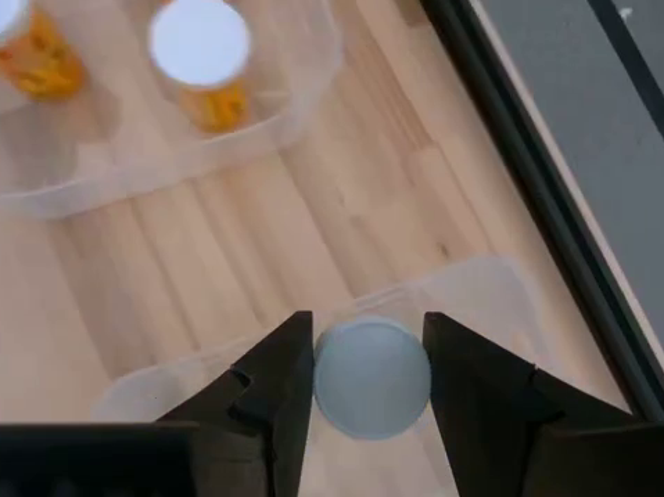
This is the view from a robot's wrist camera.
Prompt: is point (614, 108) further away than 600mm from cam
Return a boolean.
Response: True

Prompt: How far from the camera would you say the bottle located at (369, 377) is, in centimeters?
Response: 9cm.

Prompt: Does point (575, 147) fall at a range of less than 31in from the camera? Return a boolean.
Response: False

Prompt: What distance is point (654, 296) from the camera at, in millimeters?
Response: 1041mm.

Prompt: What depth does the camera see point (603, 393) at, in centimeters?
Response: 28cm.

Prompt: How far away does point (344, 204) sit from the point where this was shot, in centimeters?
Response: 28cm.

